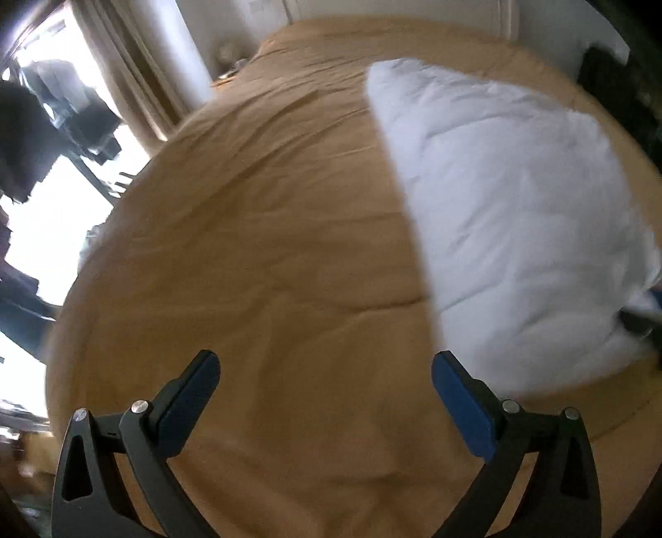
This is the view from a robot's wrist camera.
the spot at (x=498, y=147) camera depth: 127 millimeters
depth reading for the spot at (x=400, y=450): 134 millimeters
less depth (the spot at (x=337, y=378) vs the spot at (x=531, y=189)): The spot at (x=531, y=189)
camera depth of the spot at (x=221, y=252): 233 millimeters
